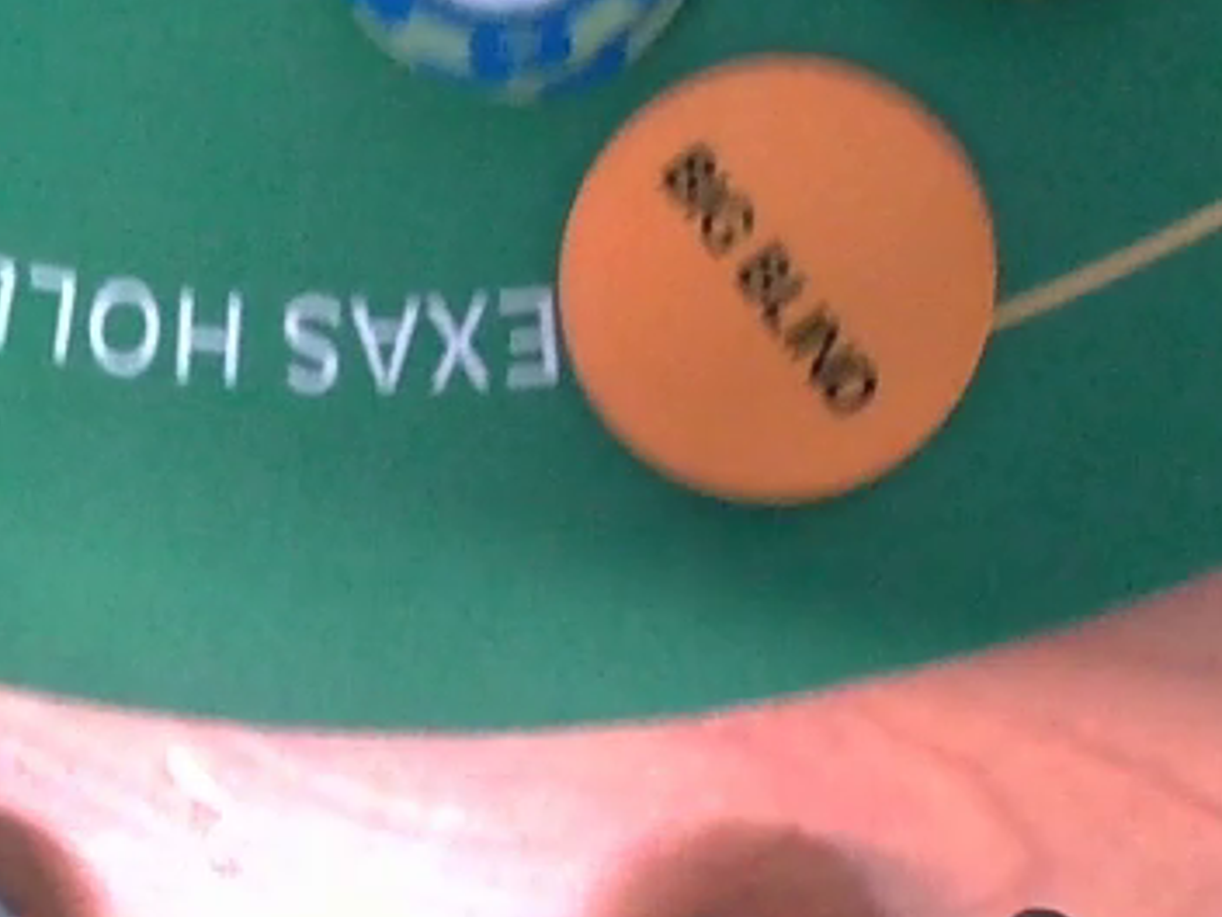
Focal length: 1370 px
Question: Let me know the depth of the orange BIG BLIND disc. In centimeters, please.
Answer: Close to 15.4 cm.

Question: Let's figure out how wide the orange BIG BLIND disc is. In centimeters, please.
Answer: 4.9 cm, roughly.

